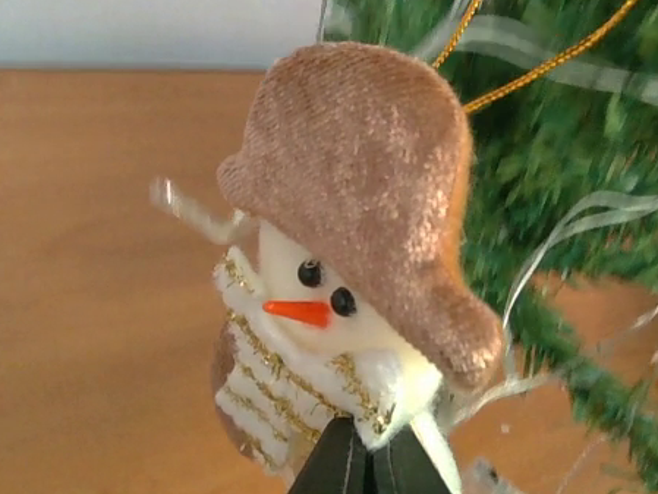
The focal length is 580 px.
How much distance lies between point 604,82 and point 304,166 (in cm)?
10.7

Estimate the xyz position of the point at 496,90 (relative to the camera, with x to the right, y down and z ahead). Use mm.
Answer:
(48, -45, 163)

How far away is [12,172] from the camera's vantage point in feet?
1.398

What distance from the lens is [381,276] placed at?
0.075 m

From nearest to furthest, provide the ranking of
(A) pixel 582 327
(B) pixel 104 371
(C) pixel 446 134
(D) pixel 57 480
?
(C) pixel 446 134, (D) pixel 57 480, (B) pixel 104 371, (A) pixel 582 327

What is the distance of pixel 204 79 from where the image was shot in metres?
0.560

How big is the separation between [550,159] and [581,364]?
0.308ft

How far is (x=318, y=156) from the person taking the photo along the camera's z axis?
0.269ft

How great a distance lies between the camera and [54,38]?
1.723 ft

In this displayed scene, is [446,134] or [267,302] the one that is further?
[267,302]

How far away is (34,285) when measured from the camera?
1.217ft

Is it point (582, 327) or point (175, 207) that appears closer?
point (175, 207)

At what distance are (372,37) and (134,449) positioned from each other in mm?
258

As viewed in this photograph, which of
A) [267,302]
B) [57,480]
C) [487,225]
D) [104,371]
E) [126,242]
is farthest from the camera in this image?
[126,242]

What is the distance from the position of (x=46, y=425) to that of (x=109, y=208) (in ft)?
0.546

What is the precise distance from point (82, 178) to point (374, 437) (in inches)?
16.34

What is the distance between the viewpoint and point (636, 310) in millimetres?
497

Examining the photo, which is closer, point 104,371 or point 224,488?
point 224,488

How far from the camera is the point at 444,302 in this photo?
2.73 inches

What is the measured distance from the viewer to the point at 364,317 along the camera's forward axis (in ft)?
0.279

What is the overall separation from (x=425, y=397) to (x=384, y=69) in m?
0.047

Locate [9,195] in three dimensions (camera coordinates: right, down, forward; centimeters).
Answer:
(-22.3, -3.6, 41.3)

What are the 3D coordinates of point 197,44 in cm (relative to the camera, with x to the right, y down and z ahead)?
(-13.1, -20.3, 58.1)
